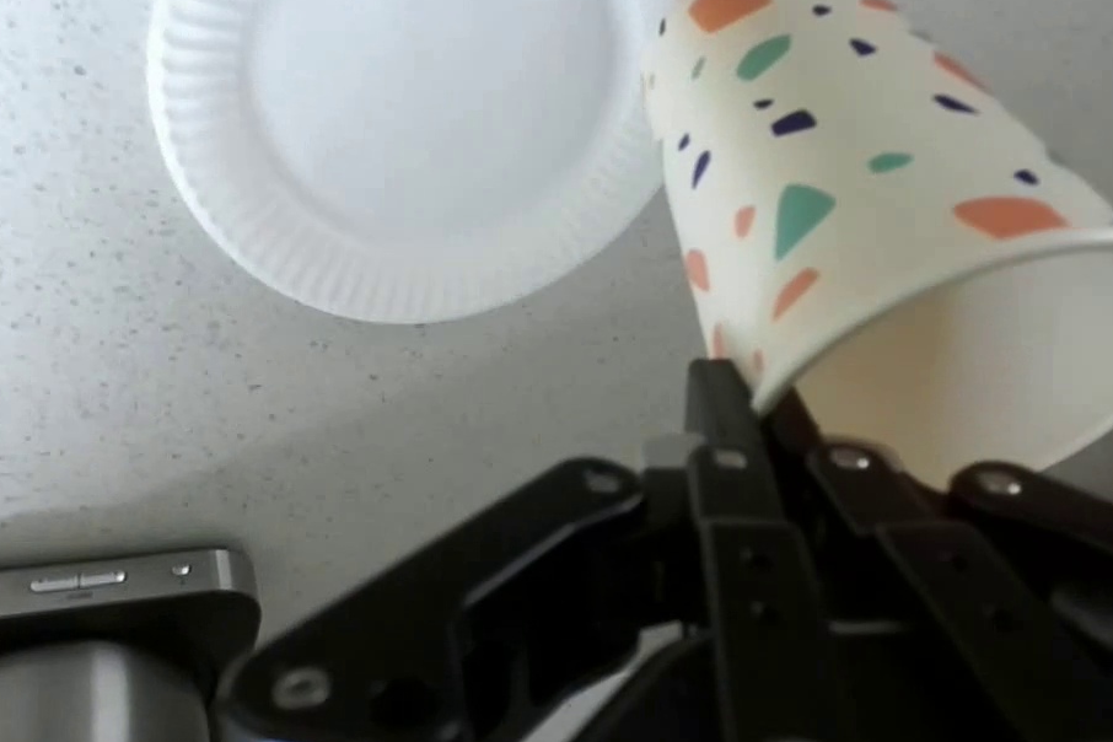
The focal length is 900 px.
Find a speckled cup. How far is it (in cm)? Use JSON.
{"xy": [844, 168], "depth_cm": 15.4}
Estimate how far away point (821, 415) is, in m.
0.196
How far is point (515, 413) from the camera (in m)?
0.512
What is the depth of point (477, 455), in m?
0.522
